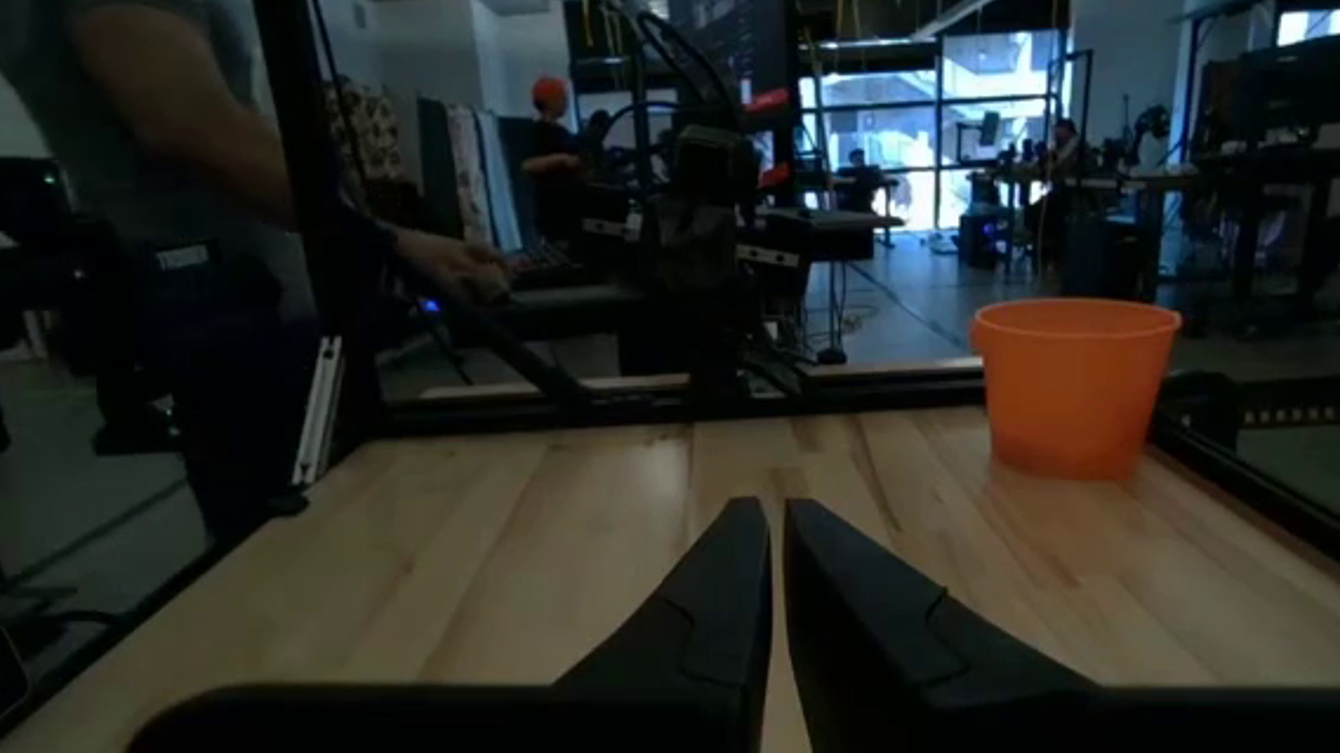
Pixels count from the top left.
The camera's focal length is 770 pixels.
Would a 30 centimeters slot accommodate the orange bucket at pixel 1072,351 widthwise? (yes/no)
yes

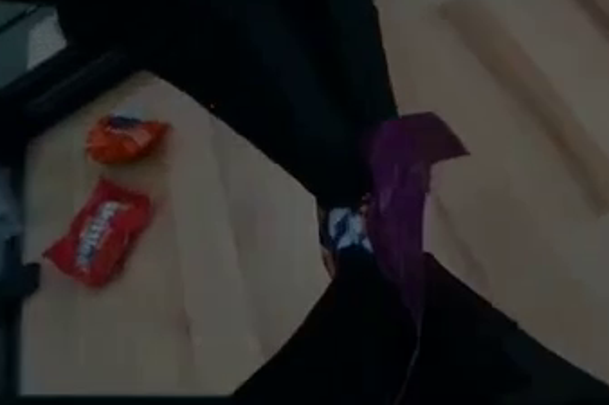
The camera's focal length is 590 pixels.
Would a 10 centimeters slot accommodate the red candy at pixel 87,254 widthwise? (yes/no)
yes

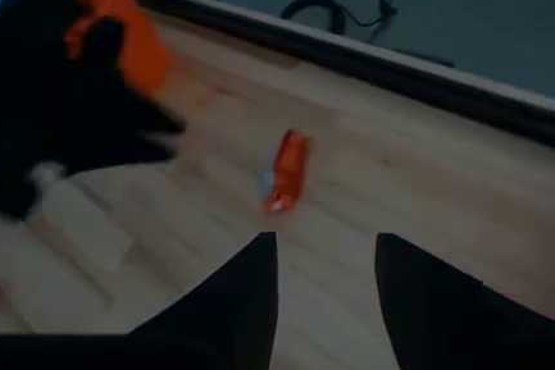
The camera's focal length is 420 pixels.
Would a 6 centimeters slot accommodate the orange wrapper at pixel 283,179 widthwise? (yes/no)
yes

